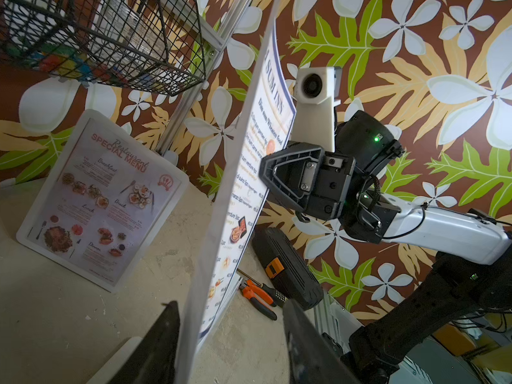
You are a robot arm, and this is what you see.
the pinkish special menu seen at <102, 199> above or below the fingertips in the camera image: above
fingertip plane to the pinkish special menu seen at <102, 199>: 9 in
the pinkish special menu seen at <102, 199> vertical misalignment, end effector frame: down: 3 in
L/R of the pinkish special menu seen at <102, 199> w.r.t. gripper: left
